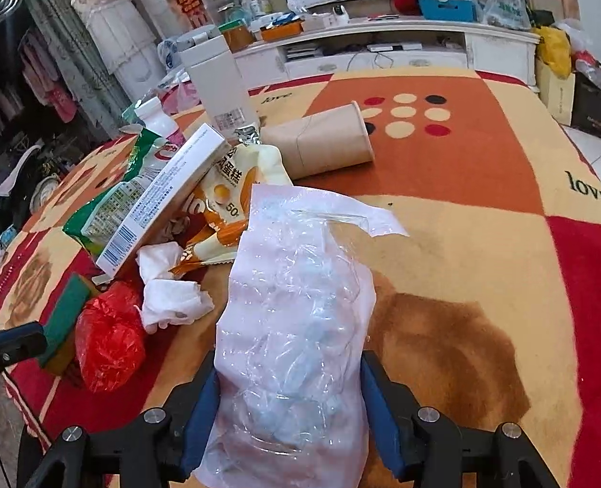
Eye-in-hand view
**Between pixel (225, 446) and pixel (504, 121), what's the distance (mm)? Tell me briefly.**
Pixel (504, 121) lies at a distance from pixel (225, 446) of about 387 millimeters.

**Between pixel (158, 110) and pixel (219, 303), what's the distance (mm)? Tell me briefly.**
Pixel (219, 303) lies at a distance from pixel (158, 110) of about 326 millimeters.

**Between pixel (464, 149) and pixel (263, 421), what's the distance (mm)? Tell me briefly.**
Pixel (263, 421) lies at a distance from pixel (464, 149) of about 271 millimeters.

